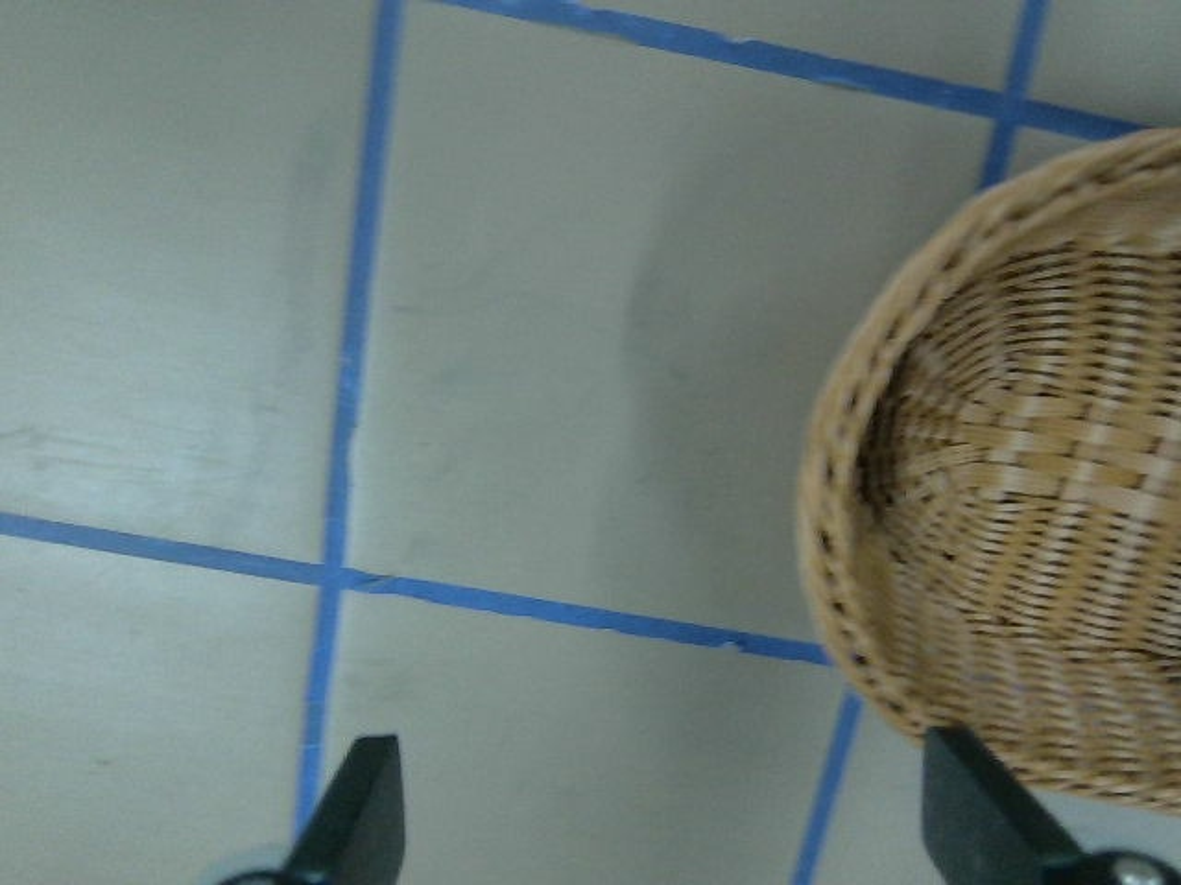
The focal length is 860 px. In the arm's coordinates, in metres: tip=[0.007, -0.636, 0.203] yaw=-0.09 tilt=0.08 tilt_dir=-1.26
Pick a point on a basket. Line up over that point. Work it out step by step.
Basket: at (990, 480)
Spot straight below the gripper: (609, 494)
Gap right in the picture ≈ 0.156 m
Gap up in the picture ≈ 0.003 m
Picture right, in the arm's axes = (cos(yaw), sin(yaw)) = (cos(-0.09), sin(-0.09)) = (0.996, -0.090)
Picture up, in the arm's axes = (-sin(yaw), cos(yaw)) = (0.090, 0.996)
Move = gap right × picture right + gap up × picture up = 0.156 × (0.996, -0.090) + 0.003 × (0.090, 0.996) = (0.156, -0.011) m
New position = tip + move = (0.007, -0.636) + (0.156, -0.011) = (0.163, -0.647) m
Distance to move = √(0.156² + (-0.011)²) = 0.156 m
Already lined up (within 0.02 m)? 0.156 ≥ 0.02, so no
